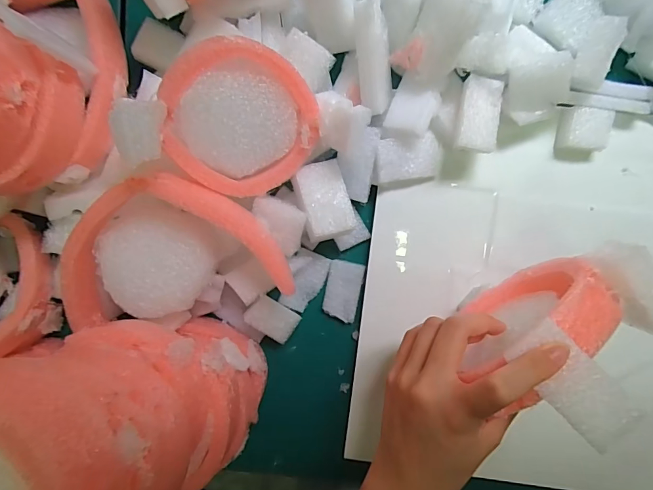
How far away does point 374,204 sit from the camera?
1.045 feet

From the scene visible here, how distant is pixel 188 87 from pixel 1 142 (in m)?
0.10

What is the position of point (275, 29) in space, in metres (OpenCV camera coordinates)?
(-0.036, -0.155, 0.292)

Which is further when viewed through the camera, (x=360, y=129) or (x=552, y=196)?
(x=552, y=196)

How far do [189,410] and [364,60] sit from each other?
0.24 meters

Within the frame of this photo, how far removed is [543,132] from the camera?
306 millimetres

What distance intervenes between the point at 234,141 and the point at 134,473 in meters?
0.19

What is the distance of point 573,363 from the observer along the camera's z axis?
7.61 inches

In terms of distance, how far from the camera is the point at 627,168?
305mm

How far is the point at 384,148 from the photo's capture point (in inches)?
11.47

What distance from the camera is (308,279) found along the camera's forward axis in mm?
327

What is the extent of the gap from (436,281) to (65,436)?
0.26m

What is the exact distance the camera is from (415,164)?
30.0 cm

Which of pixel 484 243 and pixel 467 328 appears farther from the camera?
pixel 484 243

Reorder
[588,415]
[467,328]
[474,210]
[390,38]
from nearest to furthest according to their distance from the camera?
[588,415]
[467,328]
[390,38]
[474,210]

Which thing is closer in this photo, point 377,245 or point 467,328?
point 467,328

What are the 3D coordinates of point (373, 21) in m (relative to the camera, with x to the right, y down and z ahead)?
(0.030, -0.142, 0.259)

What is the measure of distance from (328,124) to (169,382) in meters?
0.18

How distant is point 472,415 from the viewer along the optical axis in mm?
199

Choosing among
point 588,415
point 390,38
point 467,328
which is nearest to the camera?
point 588,415

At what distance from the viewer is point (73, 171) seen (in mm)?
270

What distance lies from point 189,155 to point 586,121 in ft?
0.90

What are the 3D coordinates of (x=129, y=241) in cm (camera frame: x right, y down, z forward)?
(-13.1, -0.3, 27.0)
